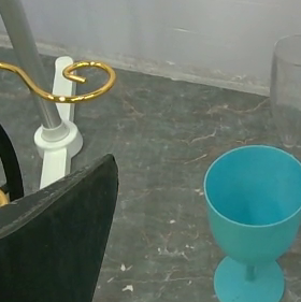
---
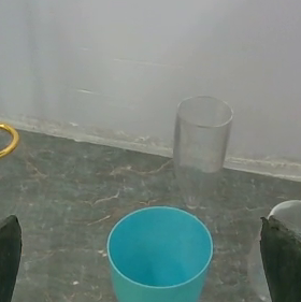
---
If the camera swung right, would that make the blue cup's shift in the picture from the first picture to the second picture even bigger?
yes
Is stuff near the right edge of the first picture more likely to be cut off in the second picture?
no
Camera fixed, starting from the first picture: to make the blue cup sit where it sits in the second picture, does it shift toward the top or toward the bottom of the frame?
toward the bottom
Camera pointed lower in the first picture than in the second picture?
yes
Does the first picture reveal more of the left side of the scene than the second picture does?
yes
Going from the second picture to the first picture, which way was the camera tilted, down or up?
down
